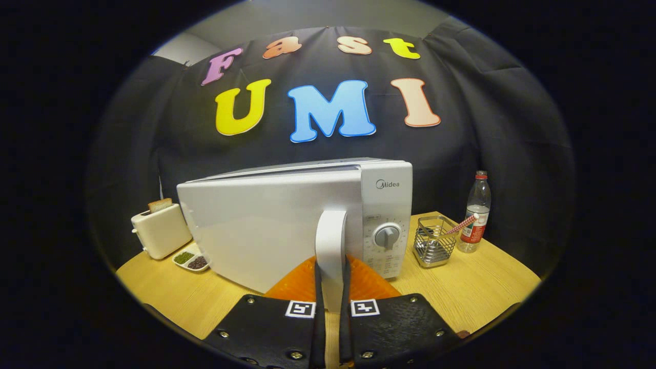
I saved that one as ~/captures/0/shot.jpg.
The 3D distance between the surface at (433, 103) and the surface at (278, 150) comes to 69.1 centimeters.
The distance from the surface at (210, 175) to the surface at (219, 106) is 40.1 centimeters.
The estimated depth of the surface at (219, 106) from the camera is 58.8 centimeters.
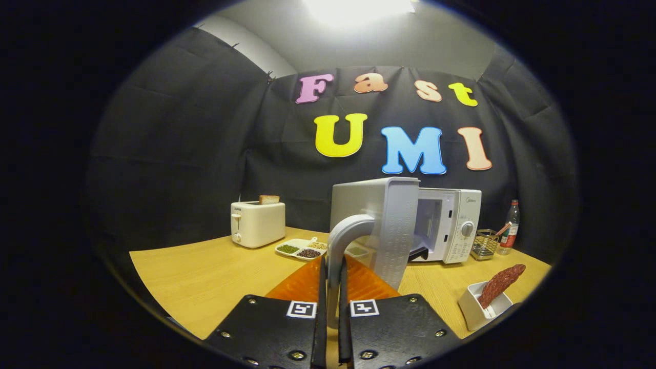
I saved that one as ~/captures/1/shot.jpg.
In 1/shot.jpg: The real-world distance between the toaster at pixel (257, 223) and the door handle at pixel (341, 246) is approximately 44.1 centimeters.
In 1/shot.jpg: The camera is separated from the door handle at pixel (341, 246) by 12.0 centimeters.
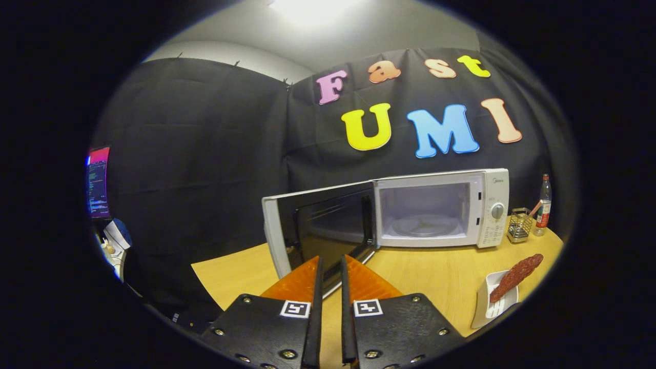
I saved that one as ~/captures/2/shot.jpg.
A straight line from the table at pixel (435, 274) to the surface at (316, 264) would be 30.6 centimeters long.
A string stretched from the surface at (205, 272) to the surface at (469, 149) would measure 121.3 centimeters.
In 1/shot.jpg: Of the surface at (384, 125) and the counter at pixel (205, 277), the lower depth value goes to the counter at pixel (205, 277).
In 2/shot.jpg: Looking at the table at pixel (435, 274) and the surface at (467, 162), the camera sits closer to the table at pixel (435, 274).
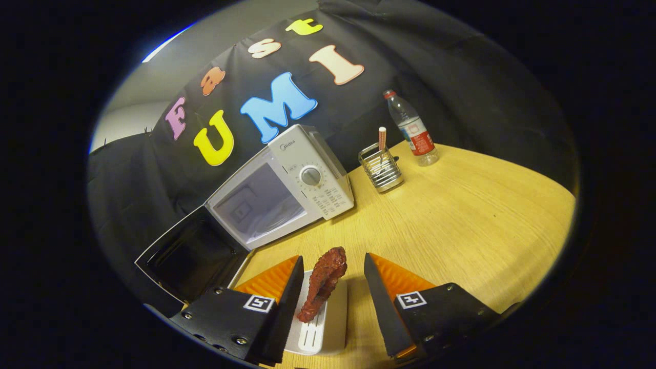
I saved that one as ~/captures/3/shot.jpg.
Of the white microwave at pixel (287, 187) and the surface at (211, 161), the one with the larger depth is the surface at (211, 161).
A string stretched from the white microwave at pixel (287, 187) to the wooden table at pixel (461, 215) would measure 32.8 centimeters.
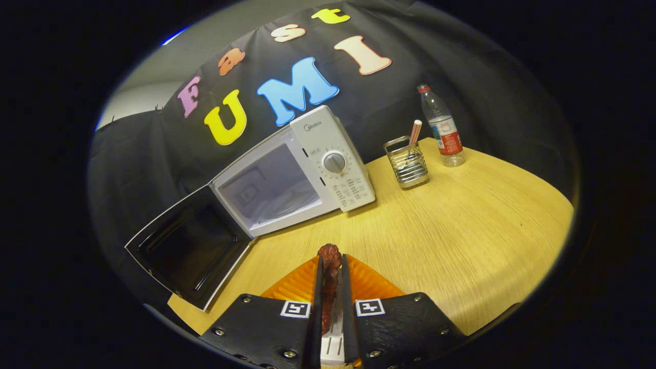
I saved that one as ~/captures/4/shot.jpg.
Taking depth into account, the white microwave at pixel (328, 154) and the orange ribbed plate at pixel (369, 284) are 24.5 centimeters apart.
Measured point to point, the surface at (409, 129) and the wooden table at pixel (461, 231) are 52.4 centimeters apart.
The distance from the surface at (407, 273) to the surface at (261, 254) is 33.5 centimeters.
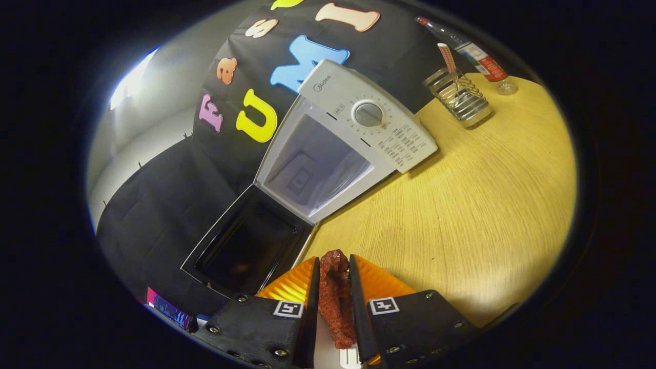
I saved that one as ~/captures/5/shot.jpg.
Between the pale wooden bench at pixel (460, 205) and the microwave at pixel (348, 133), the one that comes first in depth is the pale wooden bench.
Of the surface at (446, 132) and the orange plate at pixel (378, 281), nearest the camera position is the orange plate at pixel (378, 281).
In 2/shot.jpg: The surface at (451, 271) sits 25.6 centimeters from the camera.
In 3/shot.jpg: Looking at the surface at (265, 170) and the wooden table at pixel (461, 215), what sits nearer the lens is the wooden table at pixel (461, 215).
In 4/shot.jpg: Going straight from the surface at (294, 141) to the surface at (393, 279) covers 30.5 centimeters.
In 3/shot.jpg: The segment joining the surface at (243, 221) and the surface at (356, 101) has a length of 66.3 centimeters.
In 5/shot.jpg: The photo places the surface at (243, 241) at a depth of 33.4 centimeters.
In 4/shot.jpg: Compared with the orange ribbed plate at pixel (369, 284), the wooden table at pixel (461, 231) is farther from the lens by 7.2 centimeters.
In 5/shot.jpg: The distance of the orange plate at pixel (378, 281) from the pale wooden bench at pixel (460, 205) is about 11.9 centimeters.
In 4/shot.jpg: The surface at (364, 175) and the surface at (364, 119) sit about 39.2 centimeters from each other.
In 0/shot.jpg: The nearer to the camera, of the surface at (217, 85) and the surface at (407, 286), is the surface at (407, 286).
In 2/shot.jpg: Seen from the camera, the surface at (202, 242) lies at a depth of 64.1 centimeters.
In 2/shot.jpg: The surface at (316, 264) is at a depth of 12.8 centimeters.
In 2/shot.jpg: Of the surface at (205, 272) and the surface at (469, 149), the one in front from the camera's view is the surface at (205, 272).
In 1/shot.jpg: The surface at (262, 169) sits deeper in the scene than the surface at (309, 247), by 46.3 centimeters.
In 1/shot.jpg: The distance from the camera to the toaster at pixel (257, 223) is 48.2 centimeters.
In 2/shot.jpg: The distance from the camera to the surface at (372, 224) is 42.4 centimeters.
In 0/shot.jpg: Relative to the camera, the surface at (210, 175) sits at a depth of 62.9 centimeters.
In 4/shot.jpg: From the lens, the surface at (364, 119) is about 57.8 centimeters away.
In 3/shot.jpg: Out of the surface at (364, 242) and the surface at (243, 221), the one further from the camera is the surface at (243, 221).
